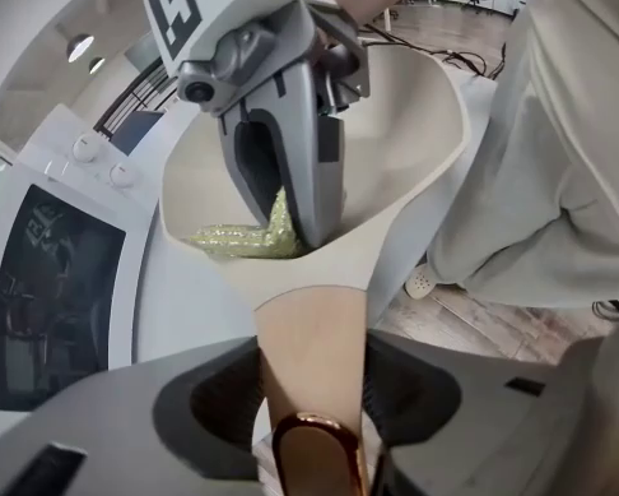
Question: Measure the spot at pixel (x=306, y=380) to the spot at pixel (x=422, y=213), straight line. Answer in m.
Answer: 0.180 m

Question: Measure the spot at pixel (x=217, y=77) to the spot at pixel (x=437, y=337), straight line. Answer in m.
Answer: 1.264 m

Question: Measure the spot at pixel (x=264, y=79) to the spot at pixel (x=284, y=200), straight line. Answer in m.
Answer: 0.067 m

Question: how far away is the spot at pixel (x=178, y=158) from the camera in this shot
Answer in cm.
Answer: 20.9 cm

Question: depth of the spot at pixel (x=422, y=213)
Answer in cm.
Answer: 17.8 cm

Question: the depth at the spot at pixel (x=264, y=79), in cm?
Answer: 7.4 cm

